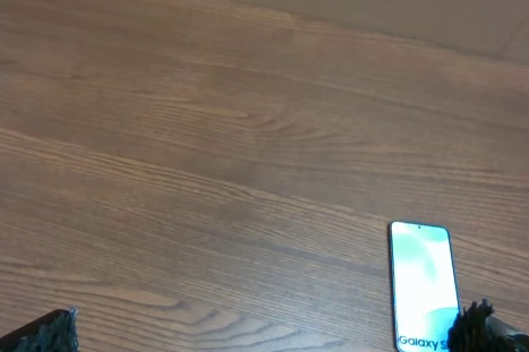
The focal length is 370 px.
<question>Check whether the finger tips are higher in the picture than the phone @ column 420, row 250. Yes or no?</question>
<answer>no</answer>
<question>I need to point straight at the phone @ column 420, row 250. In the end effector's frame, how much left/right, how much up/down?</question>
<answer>right: 20.2 centimetres, down: 17.9 centimetres</answer>
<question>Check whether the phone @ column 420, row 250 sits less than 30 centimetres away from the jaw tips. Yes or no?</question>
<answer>no</answer>
